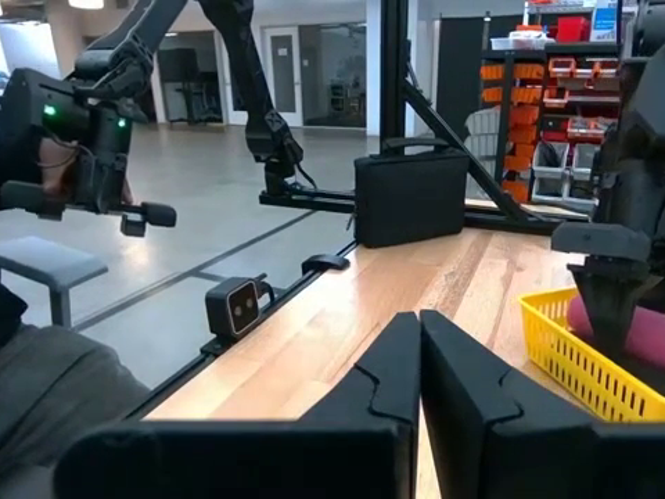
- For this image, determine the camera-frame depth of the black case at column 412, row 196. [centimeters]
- It's about 68.1 cm away.
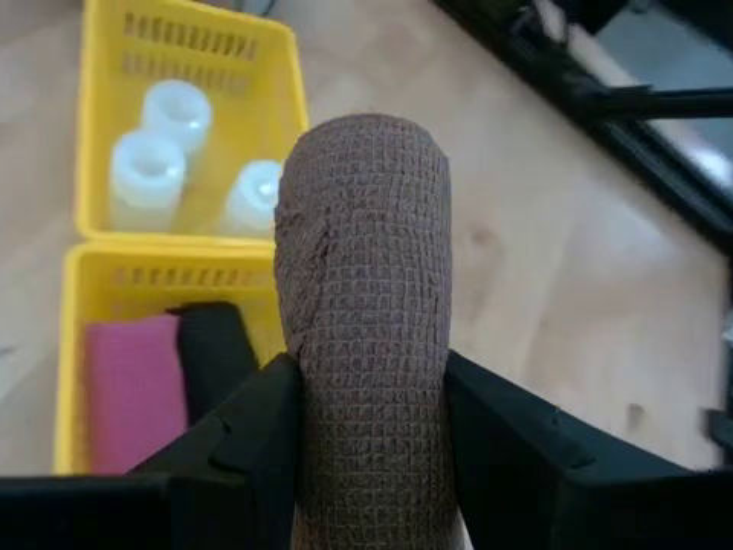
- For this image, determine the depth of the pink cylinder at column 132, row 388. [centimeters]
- It's about 17.1 cm away.
